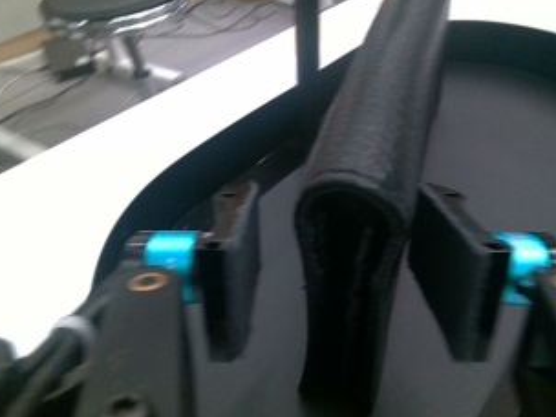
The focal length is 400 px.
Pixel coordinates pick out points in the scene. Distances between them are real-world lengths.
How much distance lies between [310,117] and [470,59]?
138mm

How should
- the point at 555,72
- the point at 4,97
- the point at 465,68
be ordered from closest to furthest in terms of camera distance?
the point at 555,72 → the point at 465,68 → the point at 4,97

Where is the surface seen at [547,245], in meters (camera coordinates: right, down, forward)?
(0.052, 0.007, 0.073)

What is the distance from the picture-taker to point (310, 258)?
0.062 metres

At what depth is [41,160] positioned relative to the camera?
0.271 meters

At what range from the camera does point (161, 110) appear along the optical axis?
12.04 inches

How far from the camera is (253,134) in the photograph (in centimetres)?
20.2

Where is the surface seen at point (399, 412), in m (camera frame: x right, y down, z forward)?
(0.039, 0.065, 0.123)

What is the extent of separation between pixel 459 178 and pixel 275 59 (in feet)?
0.673

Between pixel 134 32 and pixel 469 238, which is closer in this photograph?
pixel 469 238

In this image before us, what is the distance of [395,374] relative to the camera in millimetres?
131

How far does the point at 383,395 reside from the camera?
127 millimetres

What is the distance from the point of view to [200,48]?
75.30 inches

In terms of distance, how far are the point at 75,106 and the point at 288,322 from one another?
1758 mm

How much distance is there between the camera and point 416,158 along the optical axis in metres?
0.063

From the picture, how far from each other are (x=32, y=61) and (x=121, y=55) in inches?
22.81

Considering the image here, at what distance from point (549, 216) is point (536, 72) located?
12.3cm

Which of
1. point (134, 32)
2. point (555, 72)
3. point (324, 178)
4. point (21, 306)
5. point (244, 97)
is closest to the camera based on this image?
point (324, 178)

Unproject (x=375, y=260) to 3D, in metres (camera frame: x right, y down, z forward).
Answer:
(0.015, 0.008, 0.060)

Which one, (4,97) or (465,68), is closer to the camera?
(465,68)

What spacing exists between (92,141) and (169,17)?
2.373ft

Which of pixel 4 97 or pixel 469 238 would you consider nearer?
pixel 469 238

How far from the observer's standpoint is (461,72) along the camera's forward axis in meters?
0.266
